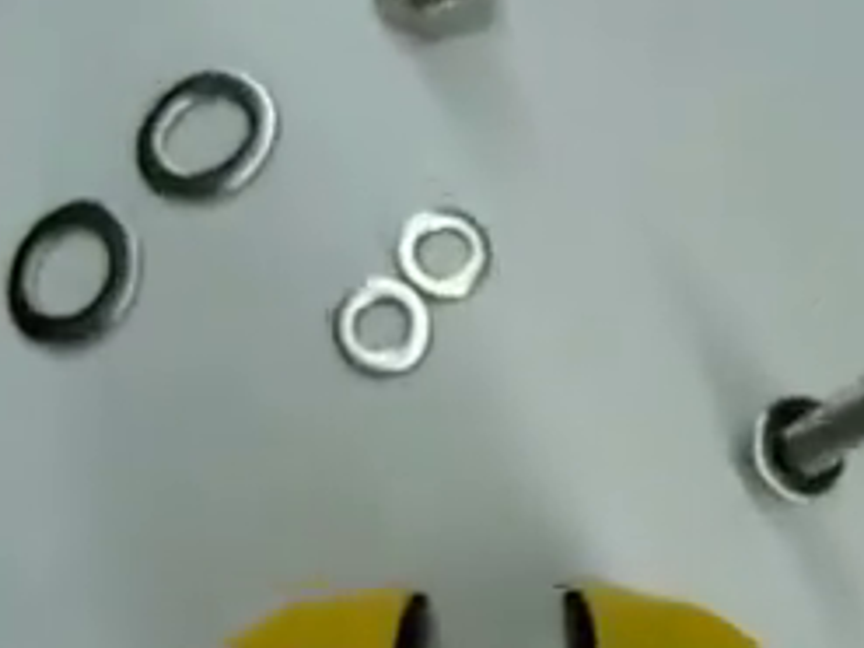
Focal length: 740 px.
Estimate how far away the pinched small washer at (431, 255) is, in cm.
15.6
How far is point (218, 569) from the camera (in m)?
0.13
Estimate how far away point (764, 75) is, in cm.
17.1
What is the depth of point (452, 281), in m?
0.15
